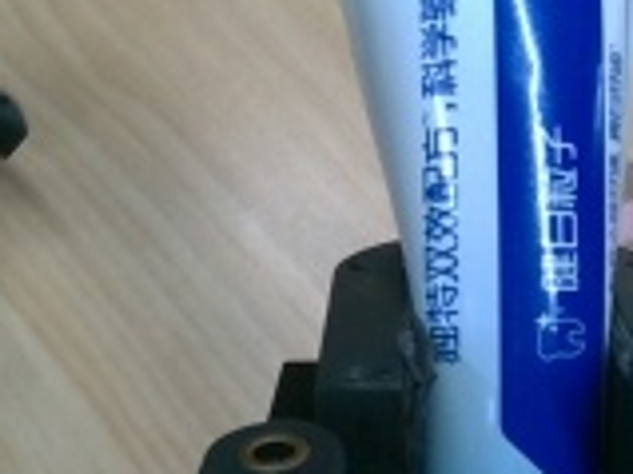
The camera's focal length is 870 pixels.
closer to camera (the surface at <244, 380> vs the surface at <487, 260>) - the surface at <487, 260>
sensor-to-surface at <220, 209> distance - 29.1 cm
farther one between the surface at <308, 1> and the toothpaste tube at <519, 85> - the surface at <308, 1>
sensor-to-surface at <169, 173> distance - 30.1 cm
